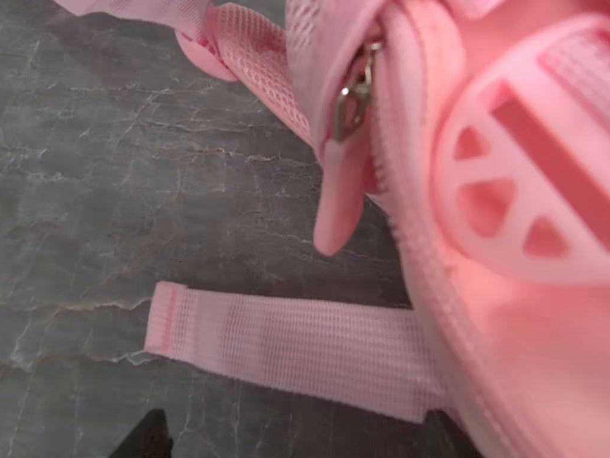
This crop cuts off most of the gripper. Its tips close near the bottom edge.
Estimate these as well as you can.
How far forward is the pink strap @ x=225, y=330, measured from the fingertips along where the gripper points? ~2.6 inches
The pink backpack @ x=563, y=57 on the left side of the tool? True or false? False
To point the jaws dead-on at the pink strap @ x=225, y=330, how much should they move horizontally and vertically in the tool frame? Left: 1.0 inches; down: 1.1 inches
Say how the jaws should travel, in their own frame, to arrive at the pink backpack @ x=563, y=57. Right: 2.0 inches; up: 3.1 inches; forward: 0.6 inches
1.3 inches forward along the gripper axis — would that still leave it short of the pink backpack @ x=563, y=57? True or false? False
